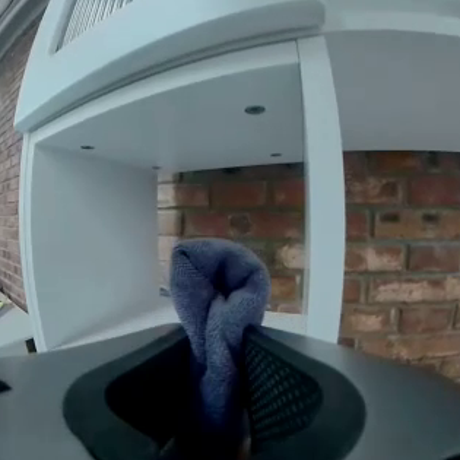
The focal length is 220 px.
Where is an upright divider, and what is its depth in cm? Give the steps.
Position in the image: (323, 200)
Endpoints: (305, 188), (343, 187)
Size in the image = √((343 − 305)² + (188 − 187)²) = 38 px
Actual size ≈ 1.7 cm
Depth = focal length × actual size / size in the image = 220 × 1.7 / 38 = 9.8 cm
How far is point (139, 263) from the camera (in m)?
0.349
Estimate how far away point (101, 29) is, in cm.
12.6
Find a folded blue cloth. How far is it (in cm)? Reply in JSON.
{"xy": [221, 314], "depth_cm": 9.6}
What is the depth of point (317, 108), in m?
0.093
